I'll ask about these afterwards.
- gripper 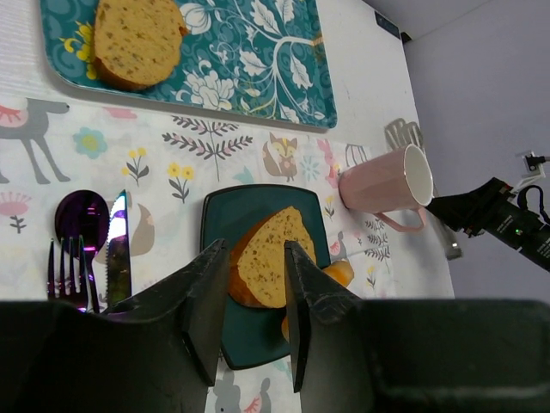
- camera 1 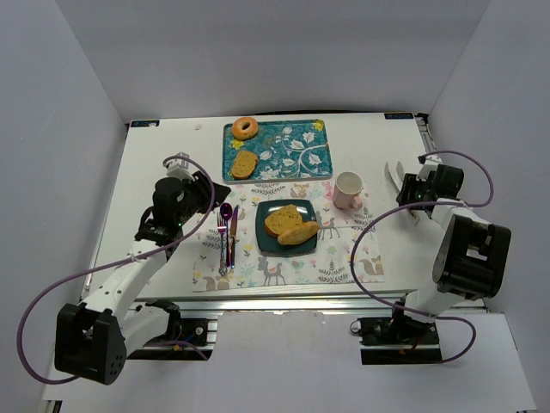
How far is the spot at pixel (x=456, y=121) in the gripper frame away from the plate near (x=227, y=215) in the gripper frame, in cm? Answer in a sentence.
The distance from the spot at pixel (x=456, y=121) in the gripper frame to the plate near (x=227, y=215) in the gripper frame is 66.2 cm.
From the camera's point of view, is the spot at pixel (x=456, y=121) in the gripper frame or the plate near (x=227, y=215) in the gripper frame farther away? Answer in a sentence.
Between the plate near (x=227, y=215) in the gripper frame and the spot at pixel (x=456, y=121) in the gripper frame, the greater distance from the camera belongs to the spot at pixel (x=456, y=121) in the gripper frame.
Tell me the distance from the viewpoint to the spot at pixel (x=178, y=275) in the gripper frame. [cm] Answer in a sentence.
From where the picture was taken, the spot at pixel (x=178, y=275) in the gripper frame is about 10.1 cm away.
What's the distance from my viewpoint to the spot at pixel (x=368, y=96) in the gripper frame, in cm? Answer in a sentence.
The spot at pixel (x=368, y=96) in the gripper frame lies at roughly 62.3 cm from the camera.
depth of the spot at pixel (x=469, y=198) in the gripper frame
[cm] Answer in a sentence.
The distance from the camera to the spot at pixel (x=469, y=198) in the gripper frame is 53.3 cm.
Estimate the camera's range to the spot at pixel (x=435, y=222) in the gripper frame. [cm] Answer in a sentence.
The camera sees the spot at pixel (x=435, y=222) in the gripper frame at a depth of 72.4 cm.
